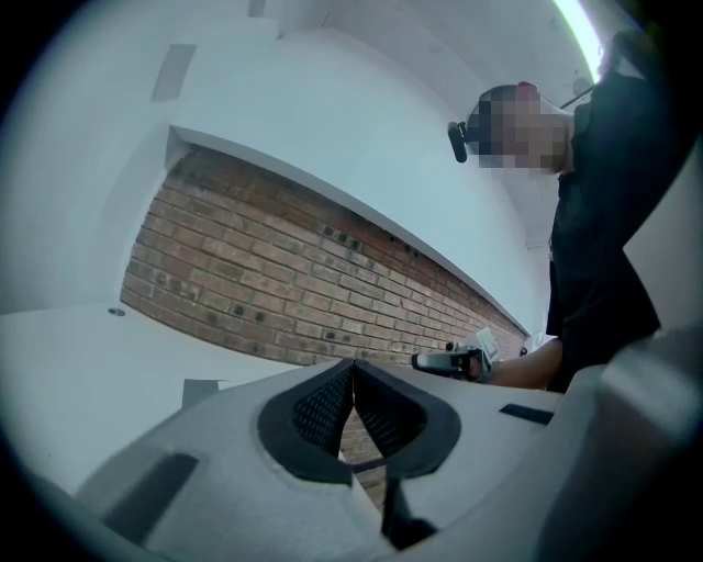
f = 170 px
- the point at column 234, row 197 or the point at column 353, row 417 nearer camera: the point at column 234, row 197
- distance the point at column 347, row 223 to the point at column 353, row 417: 96.1 cm
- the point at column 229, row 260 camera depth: 51.4 cm
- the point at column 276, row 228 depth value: 59.3 cm
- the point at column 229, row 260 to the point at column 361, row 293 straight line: 55.2 cm
